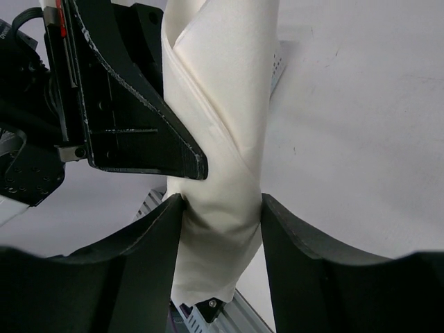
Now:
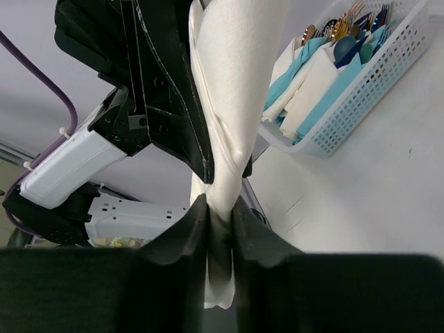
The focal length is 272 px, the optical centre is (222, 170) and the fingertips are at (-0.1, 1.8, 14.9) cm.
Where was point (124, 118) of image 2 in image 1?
[22, 165]
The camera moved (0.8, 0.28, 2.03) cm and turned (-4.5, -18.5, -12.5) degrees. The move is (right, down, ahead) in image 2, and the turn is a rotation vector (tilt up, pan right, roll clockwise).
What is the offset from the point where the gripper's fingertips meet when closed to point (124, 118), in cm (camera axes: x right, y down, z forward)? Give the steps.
In image 1: (22, 165)
Lens distortion: too large to triangulate
Estimated depth ≈ 27.2 cm
Right of the camera = (x − centre x) × depth / focal length = (124 − 222) × 27.2 / 272 = -9.8 cm
Down from the camera = (y − centre y) × depth / focal length = (118 − 170) × 27.2 / 272 = -5.2 cm
From the fingertips = (right, down, depth) − fingertips = (-9.8, -5.2, 27.2) − (-0.1, 1.8, 14.9) = (-9.7, -7.0, 12.3) cm
Would the fingertips close on that exact spot? no
